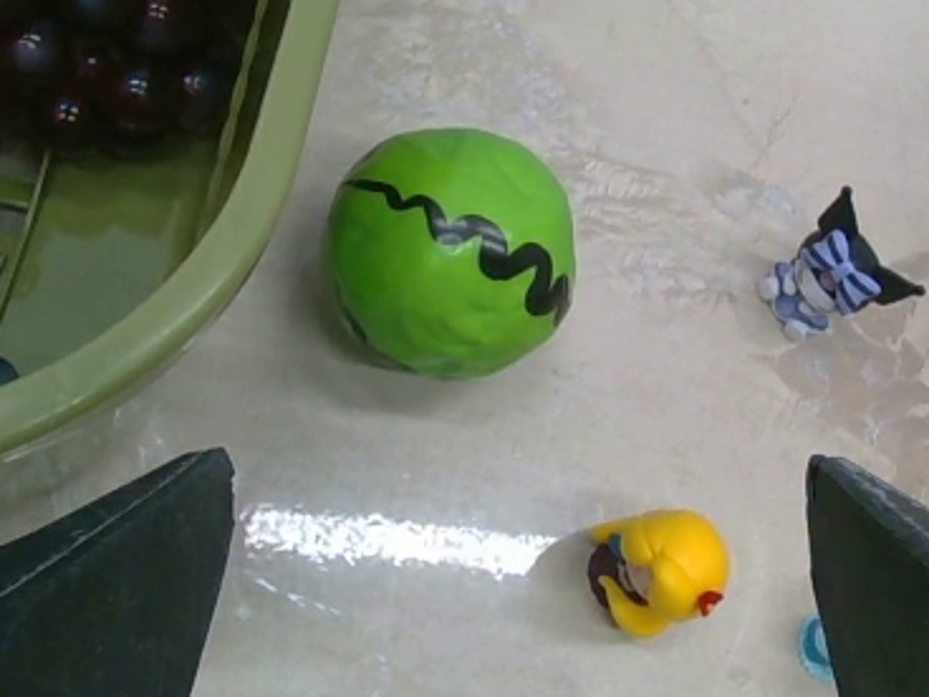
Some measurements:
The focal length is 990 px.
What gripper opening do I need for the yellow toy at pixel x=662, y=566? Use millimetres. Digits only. 34
